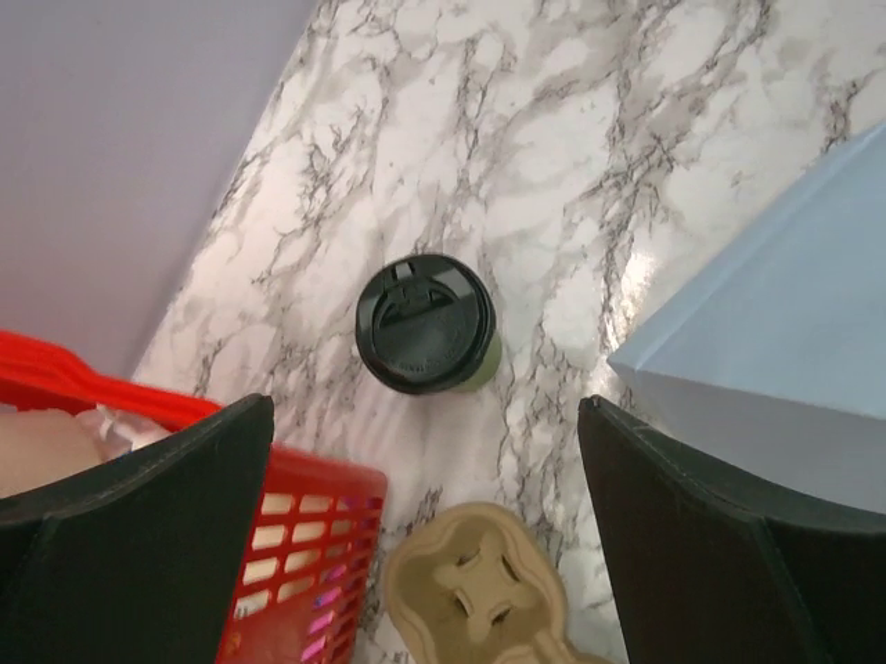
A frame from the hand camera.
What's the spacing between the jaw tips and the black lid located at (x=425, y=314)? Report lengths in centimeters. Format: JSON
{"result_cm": 18.4}
